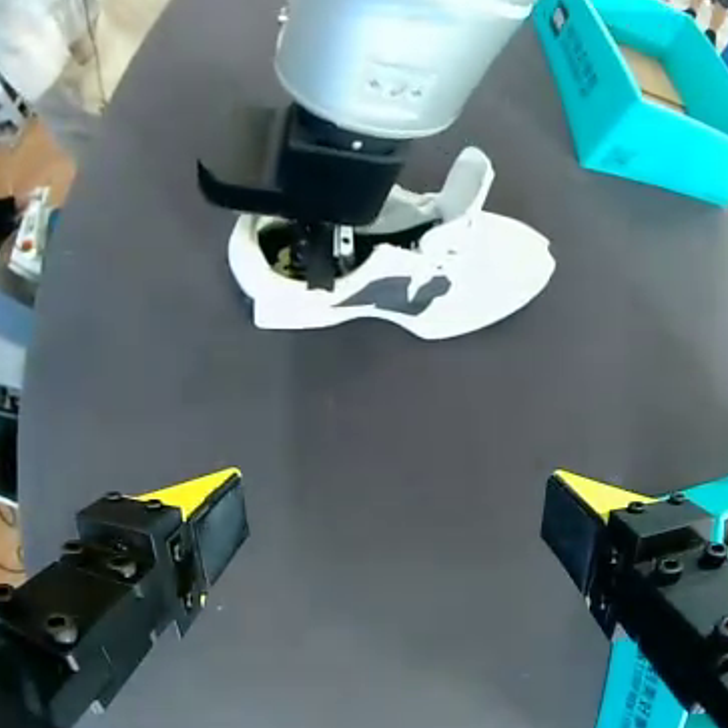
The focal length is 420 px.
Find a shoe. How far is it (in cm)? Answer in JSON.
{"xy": [452, 267], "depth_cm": 32.9}
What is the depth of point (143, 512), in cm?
7.1
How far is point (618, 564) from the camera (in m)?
0.07
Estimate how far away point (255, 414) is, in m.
0.35
